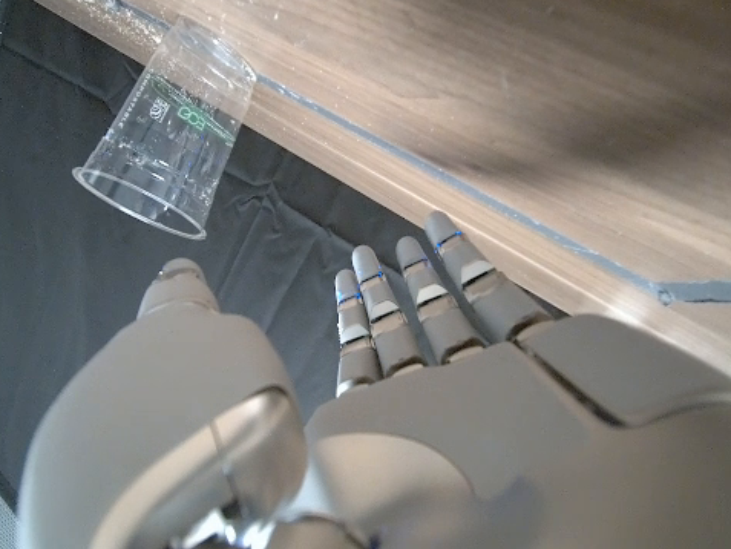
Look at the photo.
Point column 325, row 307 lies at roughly 51.5cm from the camera.
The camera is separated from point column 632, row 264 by 19.0cm.
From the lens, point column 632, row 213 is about 14.3cm away.
